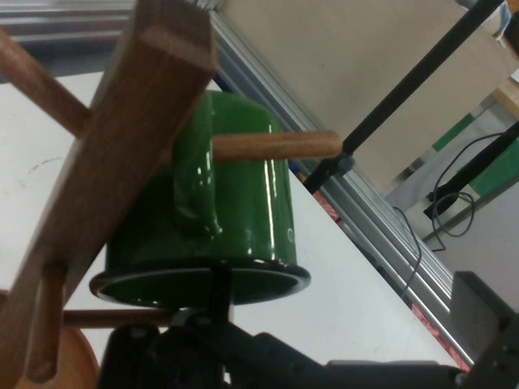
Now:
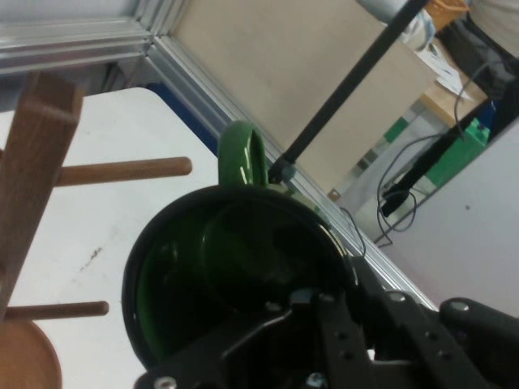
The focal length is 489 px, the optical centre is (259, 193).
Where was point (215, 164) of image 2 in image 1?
hidden
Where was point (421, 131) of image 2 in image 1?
[488, 127]
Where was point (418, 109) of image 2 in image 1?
[488, 103]
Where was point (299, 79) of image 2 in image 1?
[358, 63]
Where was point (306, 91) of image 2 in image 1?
[364, 76]
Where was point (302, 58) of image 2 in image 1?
[363, 40]
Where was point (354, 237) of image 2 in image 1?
[409, 240]
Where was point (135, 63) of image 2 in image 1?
hidden
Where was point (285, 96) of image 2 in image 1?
[340, 82]
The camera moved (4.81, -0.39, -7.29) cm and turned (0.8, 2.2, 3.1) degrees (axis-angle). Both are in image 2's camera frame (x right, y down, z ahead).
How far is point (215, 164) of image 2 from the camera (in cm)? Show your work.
Same point in image 1: hidden, so can't triangulate
Estimated depth ≈ 76.7 cm
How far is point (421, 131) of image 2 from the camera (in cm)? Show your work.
Same point in image 1: (488, 127)
Lens distortion: small
Corrected for the turn = (488, 127) rotated by (-0.8, -2.2, -3.1) degrees = (461, 123)
Disparity in x = 461 − 421 = 40 px
Pixels from centre = 461 − 259 = 202 px
Depth = (focal length × move right − pixels from centre × move ahead) ÷ disparity = (489 × 4.81 − 202 × (-7.29)) ÷ 40 = (2352.09 − (-1472.58)) ÷ 40 = 3824.67 ÷ 40 = 95.6 cm
